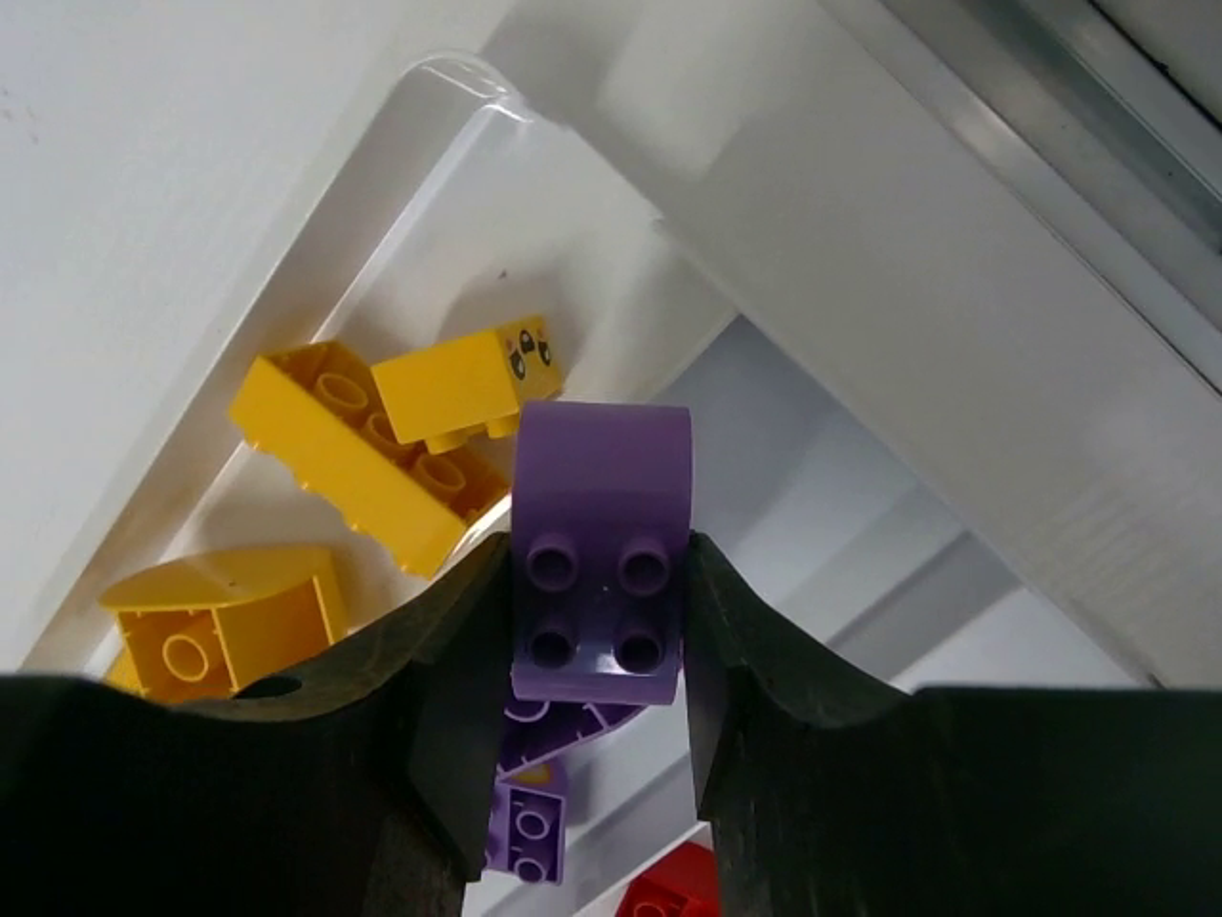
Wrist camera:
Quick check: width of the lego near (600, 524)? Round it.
0.03m
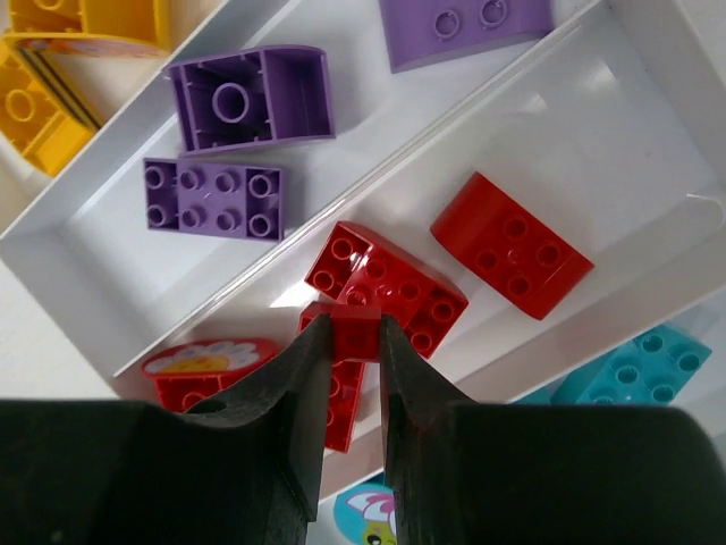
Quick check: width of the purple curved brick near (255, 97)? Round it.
0.03m
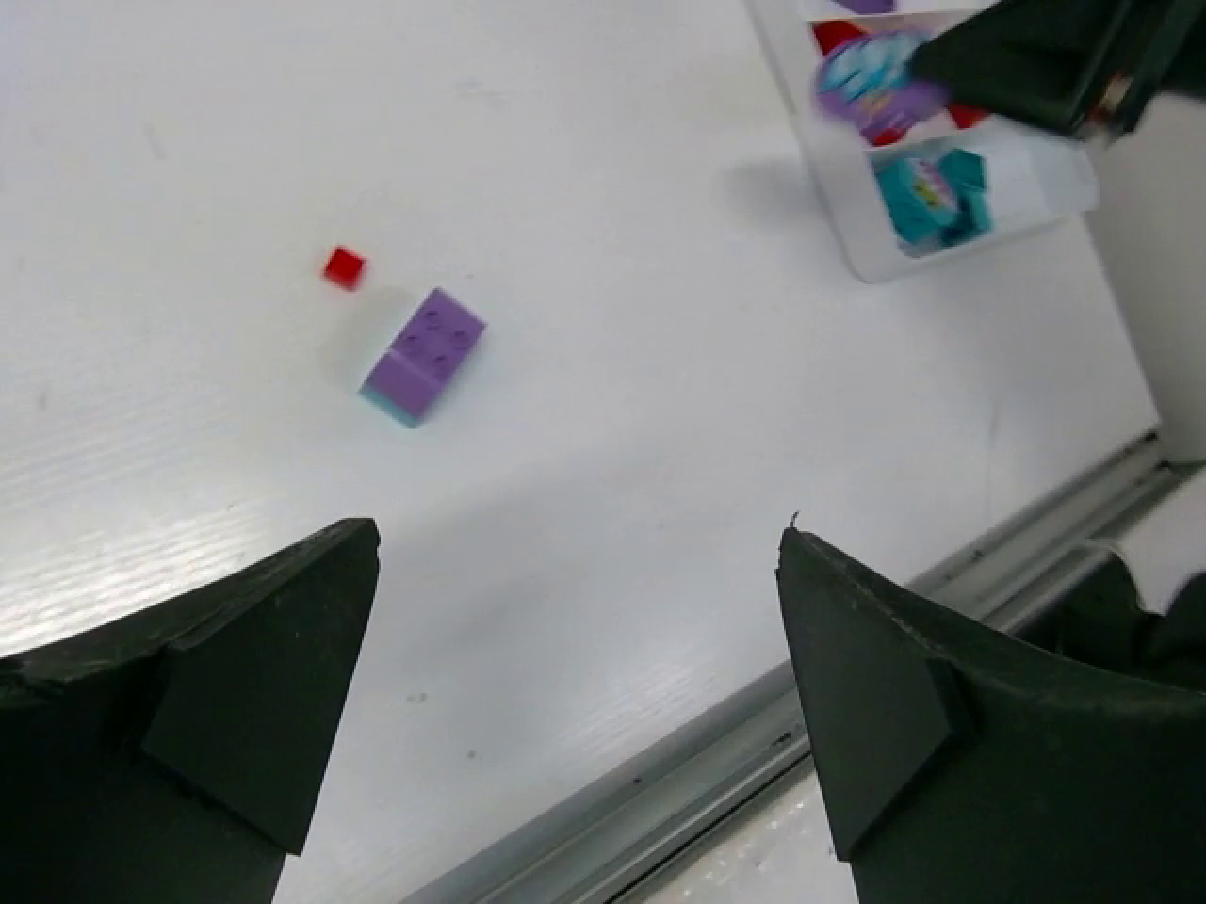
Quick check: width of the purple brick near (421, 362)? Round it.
0.03m
